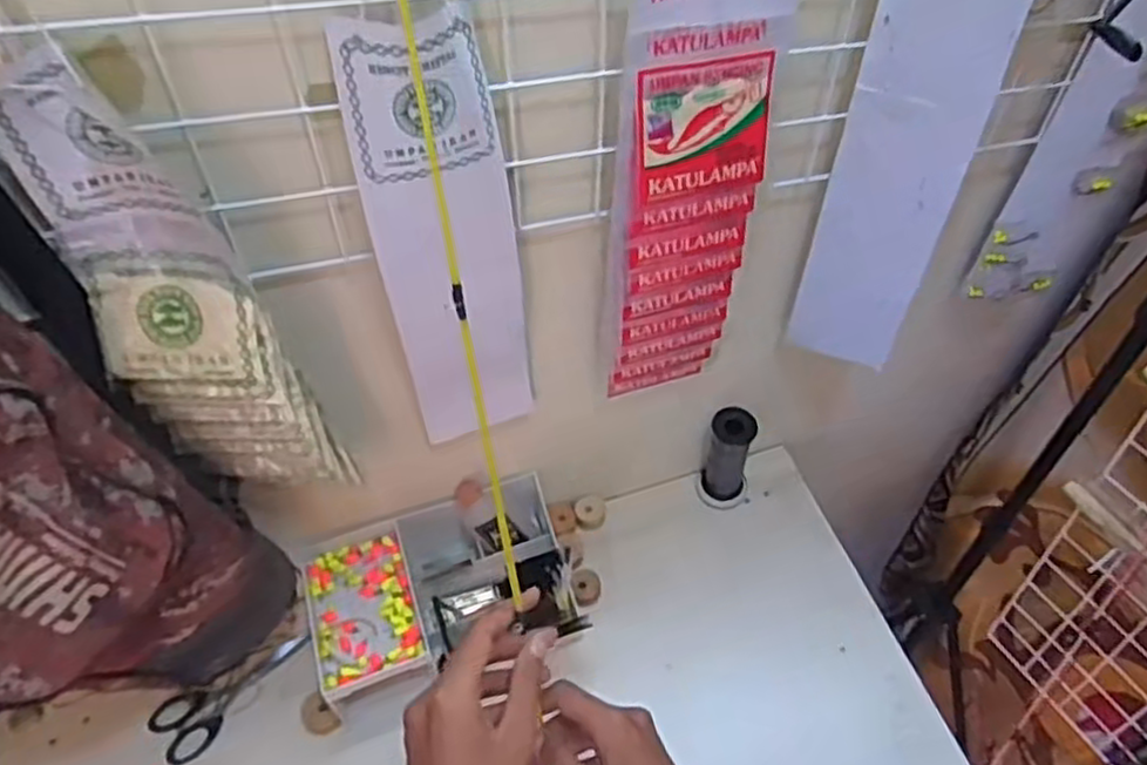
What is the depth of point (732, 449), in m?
0.898
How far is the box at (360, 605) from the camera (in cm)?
75.7
